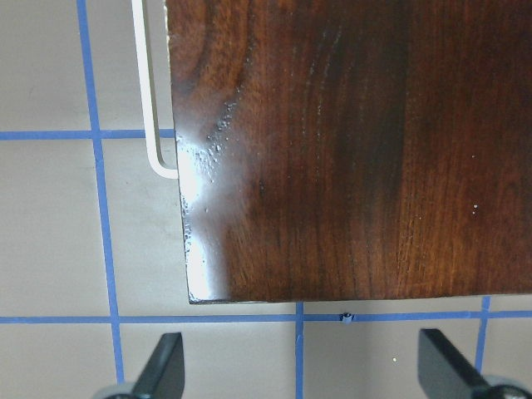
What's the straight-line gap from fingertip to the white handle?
roughly 0.189 meters

